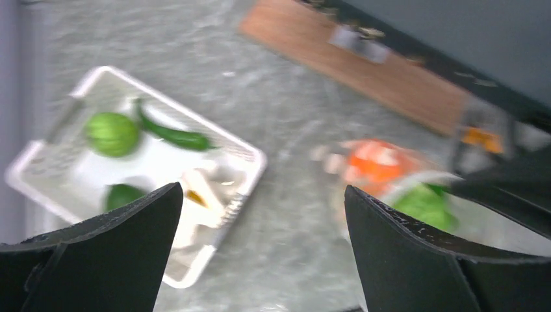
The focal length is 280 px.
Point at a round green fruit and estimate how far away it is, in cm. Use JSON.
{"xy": [112, 130], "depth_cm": 41.5}
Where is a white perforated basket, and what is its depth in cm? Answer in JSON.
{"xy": [58, 172], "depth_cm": 43.9}
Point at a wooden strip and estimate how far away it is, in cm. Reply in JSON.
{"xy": [284, 24], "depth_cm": 53.3}
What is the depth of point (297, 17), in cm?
53.7
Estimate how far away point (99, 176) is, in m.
0.463
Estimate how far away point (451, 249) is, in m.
0.069
